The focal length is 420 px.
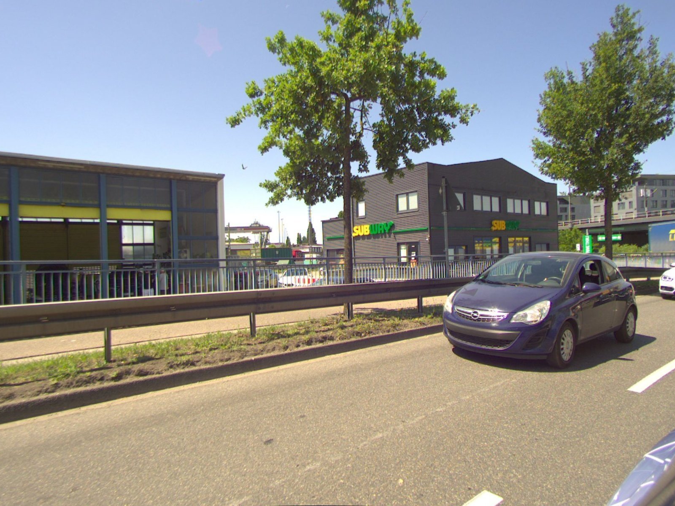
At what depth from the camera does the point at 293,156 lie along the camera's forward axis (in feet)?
28.0

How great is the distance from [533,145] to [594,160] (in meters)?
2.80

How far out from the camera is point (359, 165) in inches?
356

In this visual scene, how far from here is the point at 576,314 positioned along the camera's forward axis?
5.66m

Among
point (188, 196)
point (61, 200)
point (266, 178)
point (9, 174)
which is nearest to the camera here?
point (266, 178)

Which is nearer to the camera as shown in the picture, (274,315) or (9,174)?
(274,315)

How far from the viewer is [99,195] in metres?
17.8

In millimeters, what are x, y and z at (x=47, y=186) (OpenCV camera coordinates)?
(-11817, -2616, 16607)

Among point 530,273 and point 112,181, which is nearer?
point 530,273

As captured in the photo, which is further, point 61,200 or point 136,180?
point 136,180

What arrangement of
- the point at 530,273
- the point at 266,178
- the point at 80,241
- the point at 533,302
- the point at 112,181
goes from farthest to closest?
the point at 80,241
the point at 112,181
the point at 266,178
the point at 530,273
the point at 533,302

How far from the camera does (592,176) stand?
15109 millimetres

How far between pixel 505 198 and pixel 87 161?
26893 mm

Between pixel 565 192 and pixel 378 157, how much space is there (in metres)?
9.69

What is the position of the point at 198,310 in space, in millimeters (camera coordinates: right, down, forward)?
(-1772, 709, 5255)

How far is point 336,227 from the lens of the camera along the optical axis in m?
32.5

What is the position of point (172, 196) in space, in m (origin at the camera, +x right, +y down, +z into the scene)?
(-7.93, -2.60, 19.76)

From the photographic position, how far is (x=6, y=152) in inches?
599

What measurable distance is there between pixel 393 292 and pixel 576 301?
298 cm

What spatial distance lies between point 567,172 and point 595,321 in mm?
10336

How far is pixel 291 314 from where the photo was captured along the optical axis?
29.6 feet

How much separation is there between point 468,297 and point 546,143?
13.3 meters

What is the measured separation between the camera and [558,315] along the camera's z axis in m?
5.40
